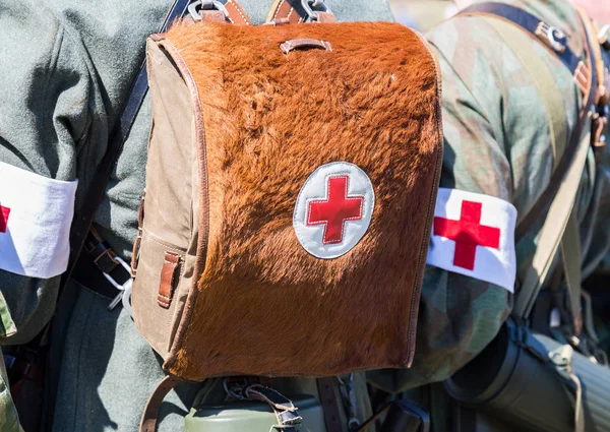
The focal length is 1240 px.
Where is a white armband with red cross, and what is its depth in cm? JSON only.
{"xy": [474, 237], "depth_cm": 136.1}
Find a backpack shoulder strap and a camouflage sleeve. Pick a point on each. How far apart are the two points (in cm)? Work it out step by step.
Backpack shoulder strap: pixel (540, 82), depth ~ 143.5 cm
Camouflage sleeve: pixel (482, 166), depth ~ 135.7 cm
Offset across the image ~ 12.6 cm
Depth offset = 143.5 - 135.7 = 7.8 cm
Straight-line distance = sqrt(offset across the image**2 + depth offset**2) = sqrt(12.6**2 + 7.8**2) = 14.8 cm
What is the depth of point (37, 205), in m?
1.18
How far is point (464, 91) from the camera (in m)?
1.39
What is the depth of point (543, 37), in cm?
147.6
